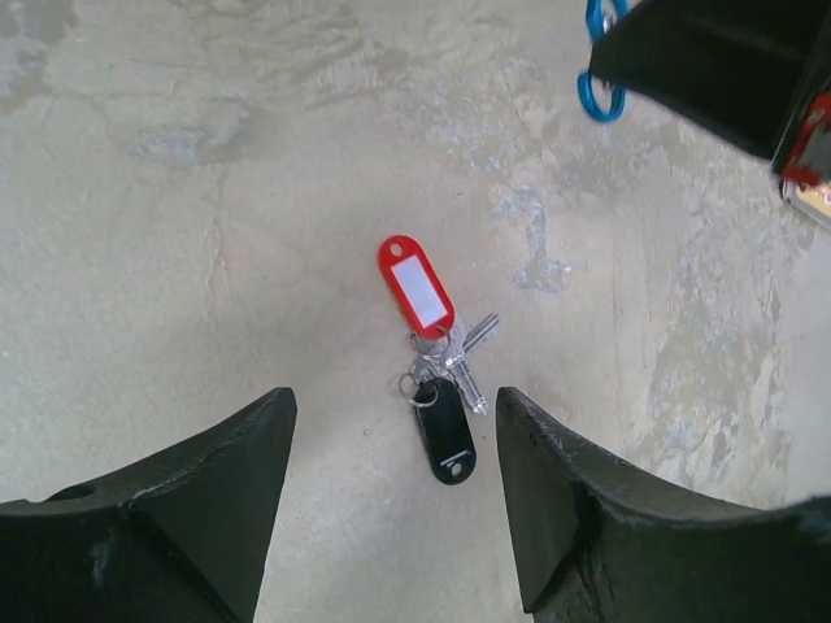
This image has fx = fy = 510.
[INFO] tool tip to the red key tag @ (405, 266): 86 millimetres
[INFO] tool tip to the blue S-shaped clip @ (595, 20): 147 millimetres
